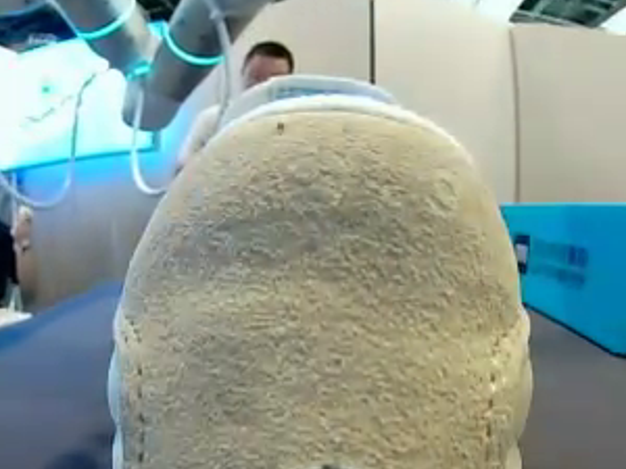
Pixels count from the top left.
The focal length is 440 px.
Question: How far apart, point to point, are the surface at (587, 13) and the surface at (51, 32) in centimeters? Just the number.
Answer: 516

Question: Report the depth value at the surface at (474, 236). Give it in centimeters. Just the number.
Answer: 6

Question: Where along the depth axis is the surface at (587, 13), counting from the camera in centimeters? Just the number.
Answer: 392

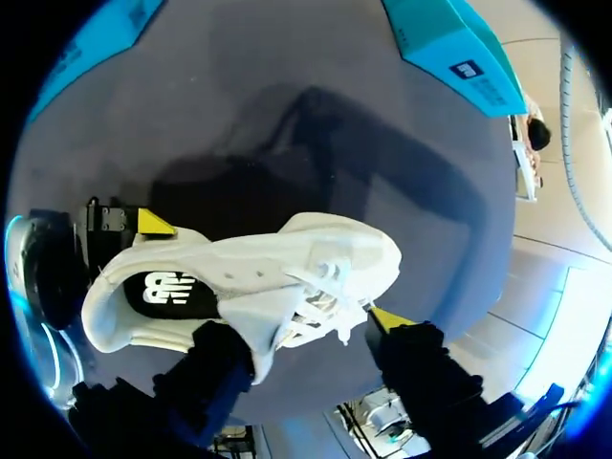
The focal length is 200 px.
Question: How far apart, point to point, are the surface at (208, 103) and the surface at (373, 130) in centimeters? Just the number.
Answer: 19

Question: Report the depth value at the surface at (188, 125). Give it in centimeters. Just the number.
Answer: 15

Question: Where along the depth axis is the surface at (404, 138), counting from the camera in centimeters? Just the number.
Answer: 24

